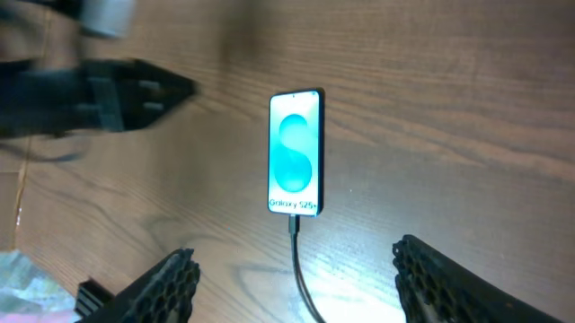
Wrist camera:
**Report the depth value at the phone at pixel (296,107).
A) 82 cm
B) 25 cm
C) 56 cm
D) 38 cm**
D)

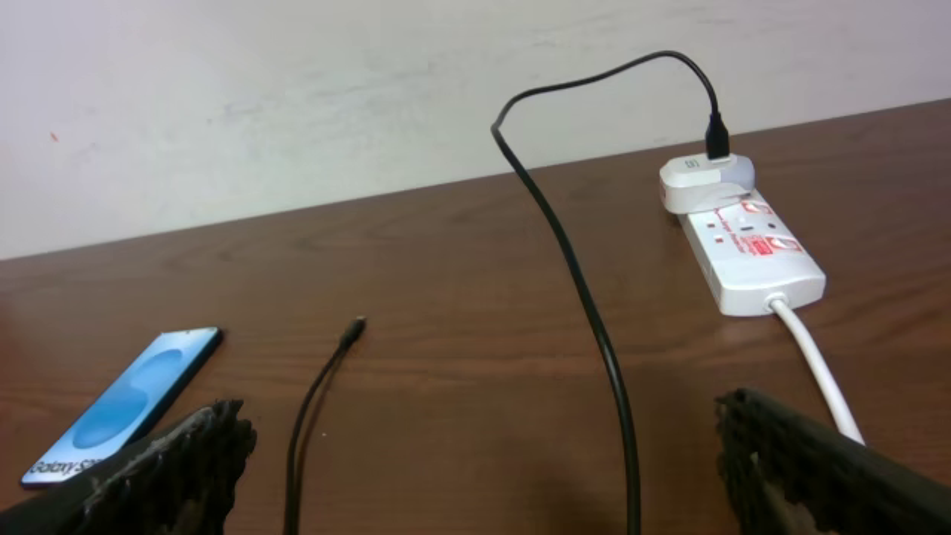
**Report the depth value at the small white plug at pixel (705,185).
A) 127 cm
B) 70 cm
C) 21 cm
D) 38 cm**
D)

